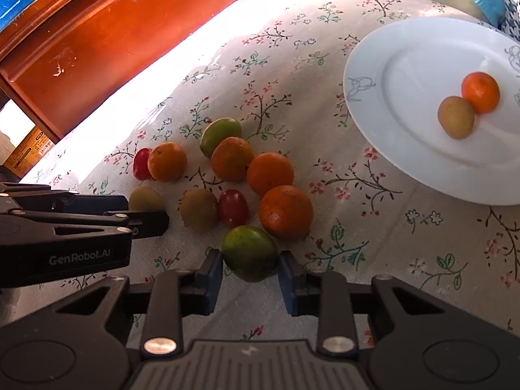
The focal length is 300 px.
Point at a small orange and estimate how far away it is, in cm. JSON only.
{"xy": [285, 210], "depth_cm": 16.7}
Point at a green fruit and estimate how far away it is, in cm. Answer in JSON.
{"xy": [249, 251], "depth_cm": 14.0}
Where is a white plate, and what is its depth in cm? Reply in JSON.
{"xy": [410, 54], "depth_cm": 22.3}
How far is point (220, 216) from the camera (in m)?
0.194
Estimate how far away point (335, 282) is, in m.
0.088
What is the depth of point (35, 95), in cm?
30.5
